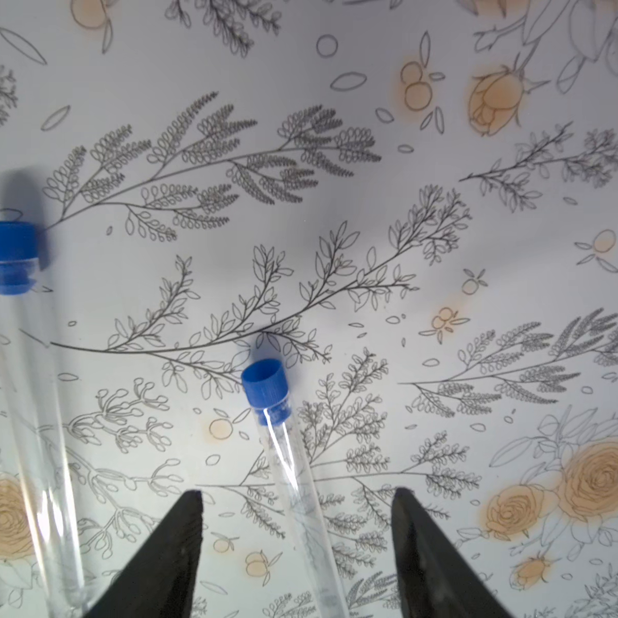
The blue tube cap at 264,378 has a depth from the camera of 12.2 centimetres.
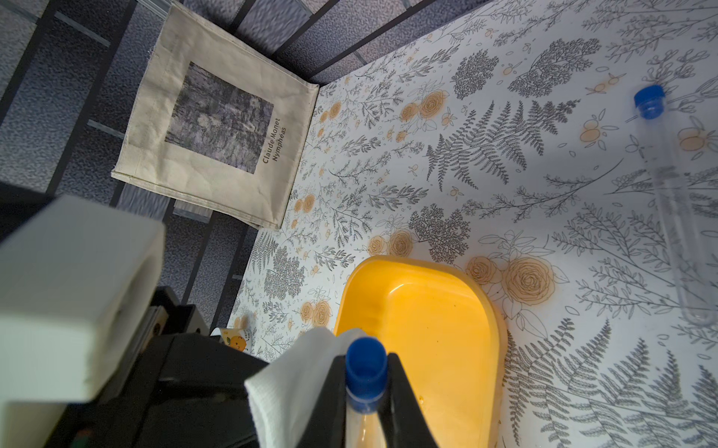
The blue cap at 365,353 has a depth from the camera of 8.3 centimetres.
